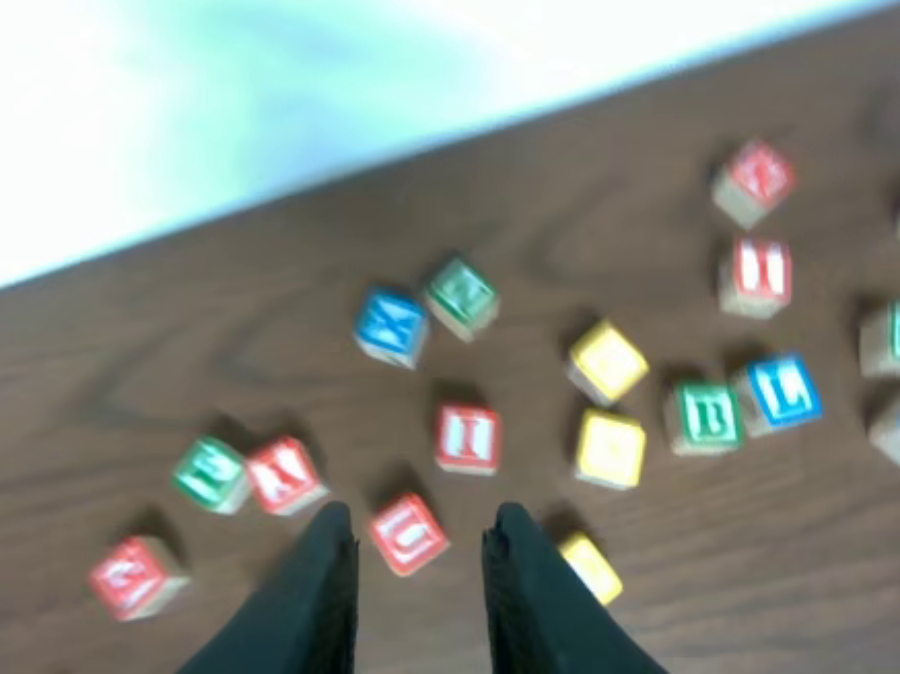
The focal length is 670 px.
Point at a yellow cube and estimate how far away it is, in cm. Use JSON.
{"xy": [585, 549], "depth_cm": 33.5}
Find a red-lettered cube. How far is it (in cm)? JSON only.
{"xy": [406, 532], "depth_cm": 34.4}
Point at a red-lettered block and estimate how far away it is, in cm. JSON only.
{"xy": [466, 425], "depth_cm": 36.1}
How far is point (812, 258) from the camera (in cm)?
41.1
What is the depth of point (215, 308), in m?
0.428
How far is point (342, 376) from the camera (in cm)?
40.6
